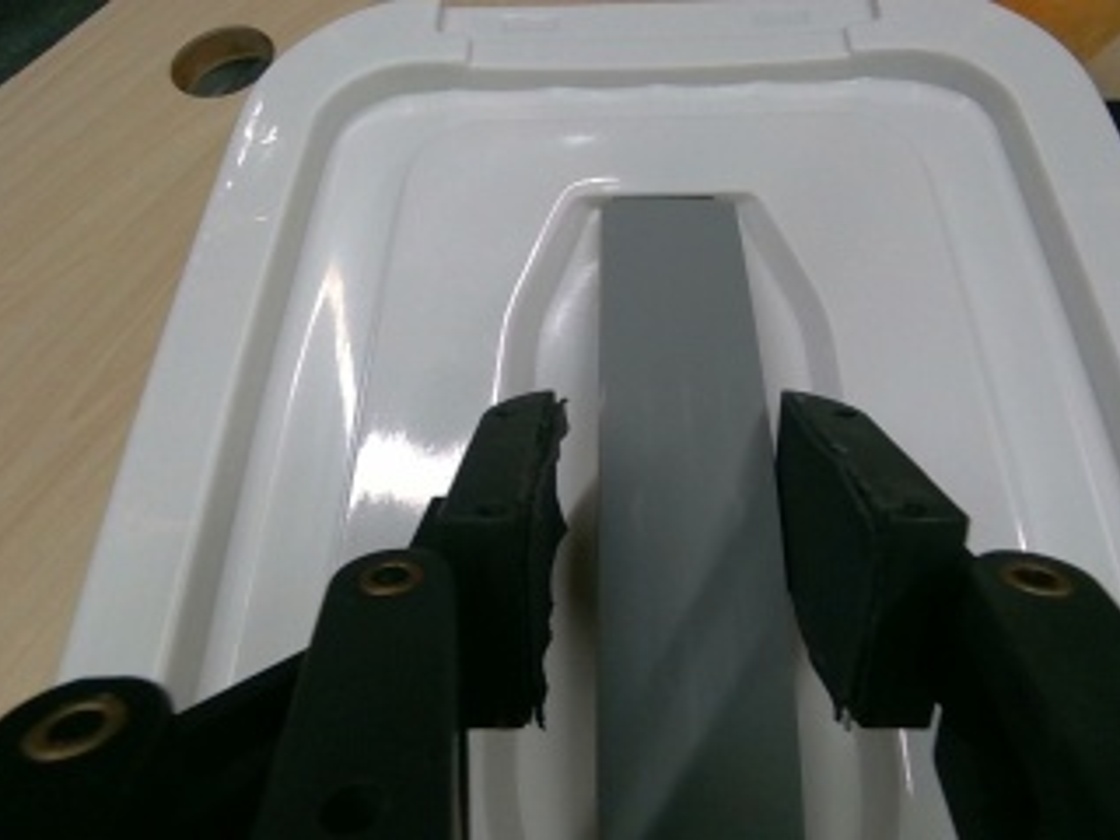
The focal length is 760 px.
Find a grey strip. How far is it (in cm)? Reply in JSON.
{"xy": [701, 764], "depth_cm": 8.8}
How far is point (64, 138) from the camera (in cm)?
34.1
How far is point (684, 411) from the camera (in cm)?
12.2
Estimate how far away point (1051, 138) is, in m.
0.183
